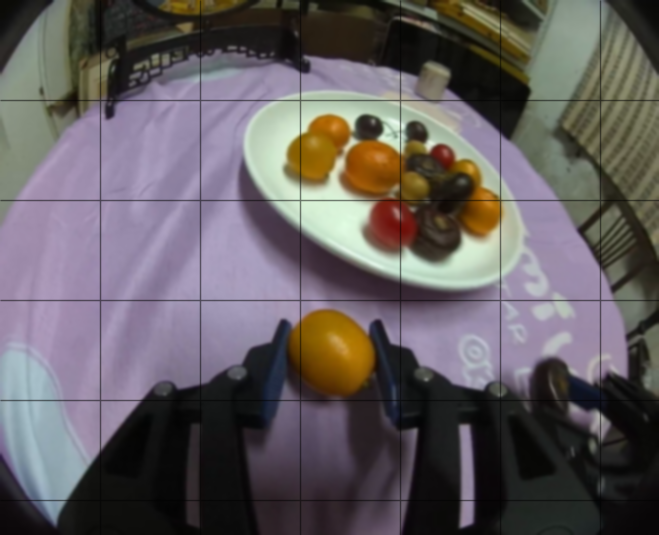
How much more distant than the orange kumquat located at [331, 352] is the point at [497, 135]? 0.310 m
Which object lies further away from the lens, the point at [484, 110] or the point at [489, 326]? the point at [484, 110]
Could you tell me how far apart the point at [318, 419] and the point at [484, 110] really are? 1.577 m
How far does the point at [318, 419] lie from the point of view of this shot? 0.105 m
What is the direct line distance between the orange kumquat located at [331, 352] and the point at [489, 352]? 0.125 m
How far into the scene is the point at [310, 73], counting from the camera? 0.397 m
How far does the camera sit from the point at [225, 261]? 0.142 m
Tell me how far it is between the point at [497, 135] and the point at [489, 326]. 0.469 m
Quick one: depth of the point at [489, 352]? 0.142 m
